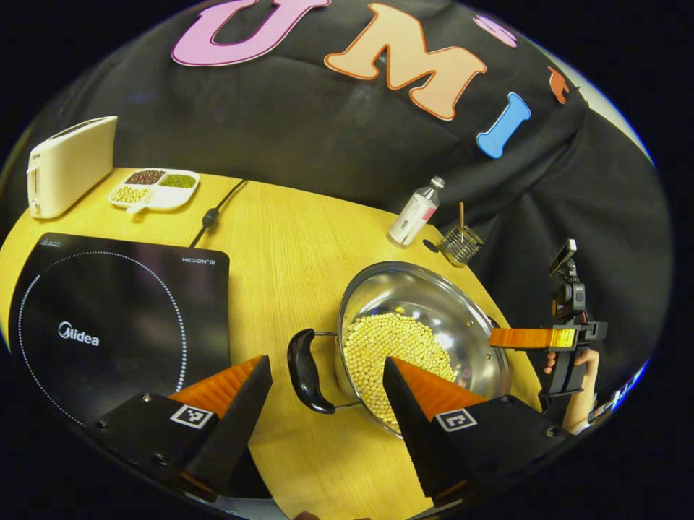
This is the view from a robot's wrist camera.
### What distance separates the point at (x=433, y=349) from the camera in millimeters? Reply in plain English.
Looks like 281 mm.

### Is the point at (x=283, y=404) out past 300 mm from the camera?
No.

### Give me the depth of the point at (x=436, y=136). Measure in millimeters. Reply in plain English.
459 mm, roughly.

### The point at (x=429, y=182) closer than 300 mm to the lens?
No.

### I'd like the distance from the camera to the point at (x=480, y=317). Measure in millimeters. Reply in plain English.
Its depth is about 288 mm.

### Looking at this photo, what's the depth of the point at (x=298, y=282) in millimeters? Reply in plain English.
293 mm.

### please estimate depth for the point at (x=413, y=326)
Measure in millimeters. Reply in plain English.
I'd estimate 296 mm.

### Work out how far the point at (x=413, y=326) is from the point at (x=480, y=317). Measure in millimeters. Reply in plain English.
It comes to 105 mm.

